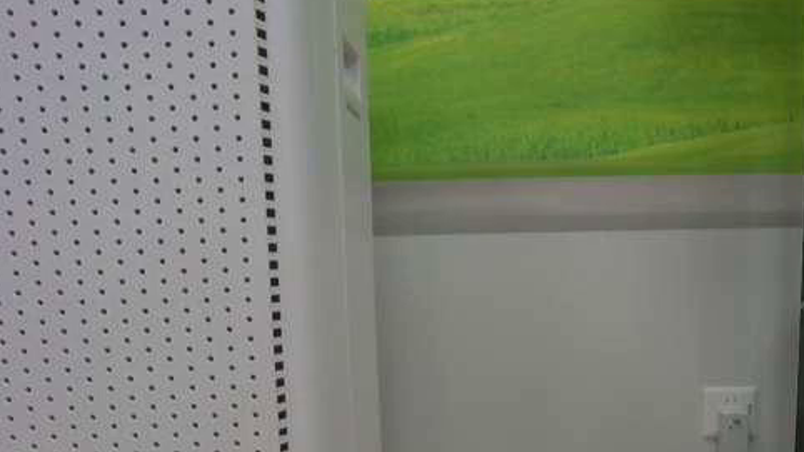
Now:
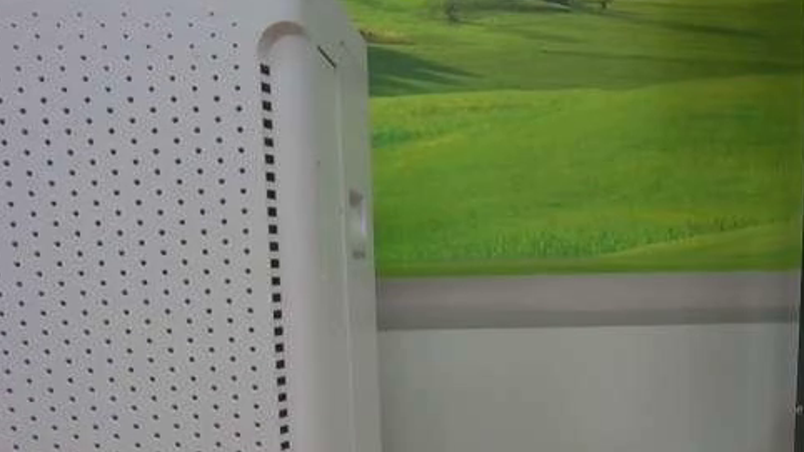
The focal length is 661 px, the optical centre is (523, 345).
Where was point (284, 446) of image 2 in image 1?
[275, 268]
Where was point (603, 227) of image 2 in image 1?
[603, 129]
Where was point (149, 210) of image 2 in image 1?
[134, 13]
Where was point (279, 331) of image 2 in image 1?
[270, 144]
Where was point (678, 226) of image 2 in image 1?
[679, 127]
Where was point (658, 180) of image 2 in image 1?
[659, 80]
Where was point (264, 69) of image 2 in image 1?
out of view
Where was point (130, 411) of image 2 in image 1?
[115, 227]
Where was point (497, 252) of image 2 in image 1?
[496, 155]
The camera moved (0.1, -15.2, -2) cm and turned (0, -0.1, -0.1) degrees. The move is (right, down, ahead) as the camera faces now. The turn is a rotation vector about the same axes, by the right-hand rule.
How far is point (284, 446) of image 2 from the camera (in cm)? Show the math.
Same point in image 1: (275, 268)
Lens distortion: small
Corrected for the turn = (275, 268) rotated by (0, 0.1, 0.1) degrees = (276, 268)
Shift in y = 268 − 446 = -178 px
Pixels from centre = 268 − 345 = -77 px
Depth = (focal length × move down − pixels from centre × move ahead) / shift = (661 × (-15.2) − (-77) × (-2)) / (-178) = (-10047.2 − 154) / (-178) = -10201.2 / (-178) = 57.3 cm
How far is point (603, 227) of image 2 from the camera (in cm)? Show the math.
Same point in image 1: (603, 129)
Lens distortion: small
Corrected for the turn = (603, 129) rotated by (0, 0.1, 0.1) degrees = (605, 129)
Shift in y = 129 − 227 = -98 px
Pixels from centre = 129 − 345 = -216 px
Depth = (focal length × move down − pixels from centre × move ahead) / shift = (661 × (-15.2) − (-216) × (-2)) / (-98) = (-10047.2 − 432) / (-98) = -10479.2 / (-98) = 106.9 cm
